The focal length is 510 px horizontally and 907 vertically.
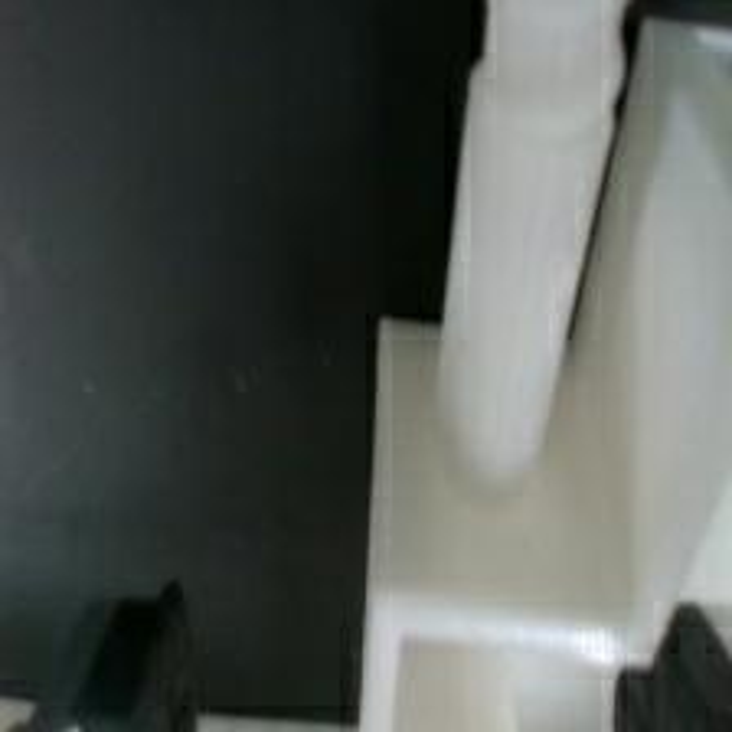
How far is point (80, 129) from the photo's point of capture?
74 mm

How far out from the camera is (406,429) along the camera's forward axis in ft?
0.25

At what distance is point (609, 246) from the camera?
0.07m

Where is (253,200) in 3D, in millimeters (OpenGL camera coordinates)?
(-18, 13, -77)

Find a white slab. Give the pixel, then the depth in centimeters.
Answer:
(563, 524), 6.9 centimeters

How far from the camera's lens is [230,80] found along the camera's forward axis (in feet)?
0.23

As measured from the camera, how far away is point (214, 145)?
0.243ft

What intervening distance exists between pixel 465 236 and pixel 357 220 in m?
0.02

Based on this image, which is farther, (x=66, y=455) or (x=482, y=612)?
(x=66, y=455)

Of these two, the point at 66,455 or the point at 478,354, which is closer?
the point at 478,354

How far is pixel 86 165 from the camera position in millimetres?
76

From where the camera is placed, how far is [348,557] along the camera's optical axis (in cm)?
10.8

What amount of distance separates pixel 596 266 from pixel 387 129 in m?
0.03

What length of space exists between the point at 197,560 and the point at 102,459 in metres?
0.02

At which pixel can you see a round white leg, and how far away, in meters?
(524, 263), 0.057 meters

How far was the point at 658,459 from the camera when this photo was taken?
6.1 centimetres

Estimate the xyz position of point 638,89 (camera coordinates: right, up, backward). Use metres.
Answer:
(0.034, 0.019, -0.065)

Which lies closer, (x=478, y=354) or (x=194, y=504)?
(x=478, y=354)
